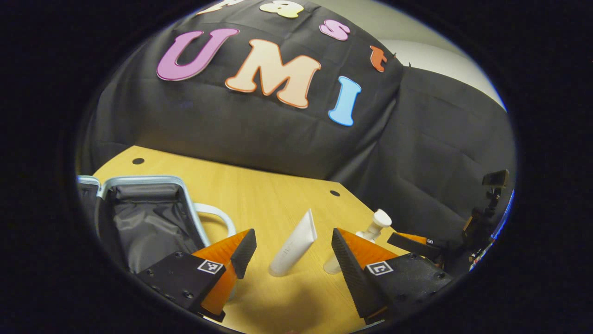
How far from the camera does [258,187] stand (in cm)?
50.4

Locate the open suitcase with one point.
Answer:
(139,218)

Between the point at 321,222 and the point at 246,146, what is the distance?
0.417 meters

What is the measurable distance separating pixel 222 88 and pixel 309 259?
635 mm

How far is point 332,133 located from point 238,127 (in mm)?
411

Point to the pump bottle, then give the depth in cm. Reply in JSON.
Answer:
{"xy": [370, 232], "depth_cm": 19.3}

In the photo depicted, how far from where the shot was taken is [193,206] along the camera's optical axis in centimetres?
21.9

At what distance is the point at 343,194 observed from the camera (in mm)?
705

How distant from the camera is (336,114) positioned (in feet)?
2.035

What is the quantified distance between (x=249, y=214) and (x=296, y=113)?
1.494 ft

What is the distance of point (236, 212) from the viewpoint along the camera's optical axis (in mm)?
338

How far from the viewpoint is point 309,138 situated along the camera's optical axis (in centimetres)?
62.9

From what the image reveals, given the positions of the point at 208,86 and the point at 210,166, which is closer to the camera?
the point at 208,86

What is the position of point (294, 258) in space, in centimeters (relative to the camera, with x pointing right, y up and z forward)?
(-0.3, -13.7, 17.2)

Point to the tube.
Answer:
(293,246)

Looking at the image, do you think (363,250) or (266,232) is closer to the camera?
(363,250)

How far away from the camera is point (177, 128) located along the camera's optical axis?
40.5 cm

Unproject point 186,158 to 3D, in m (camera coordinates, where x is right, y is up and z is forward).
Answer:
(-0.449, 0.058, 0.476)

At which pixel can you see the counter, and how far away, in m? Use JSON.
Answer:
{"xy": [278, 195], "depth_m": 0.498}

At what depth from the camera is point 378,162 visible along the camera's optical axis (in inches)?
29.93

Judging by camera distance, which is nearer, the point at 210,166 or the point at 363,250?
the point at 363,250
